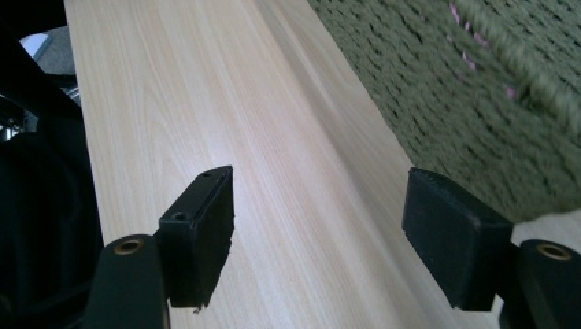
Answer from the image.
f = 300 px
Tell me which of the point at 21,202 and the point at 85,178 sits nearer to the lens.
The point at 21,202
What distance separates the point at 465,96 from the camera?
12.3 centimeters
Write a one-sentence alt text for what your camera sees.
Black gripper fingers hover over a pale wood-grain surface with a green woven item at the upper right.
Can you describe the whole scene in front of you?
You are looking at a light wood-grain surface, with your two black gripper fingers reaching in from the bottom of the view. A green, coarsely woven item with a few pink threads fills the upper right. Past the left edge of the surface, there is a dark area with black material.
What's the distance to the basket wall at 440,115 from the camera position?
14.8 centimeters
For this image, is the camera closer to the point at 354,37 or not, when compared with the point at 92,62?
Yes
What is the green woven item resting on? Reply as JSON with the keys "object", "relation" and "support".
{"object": "green woven item", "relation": "on", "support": "light wood-grain surface"}
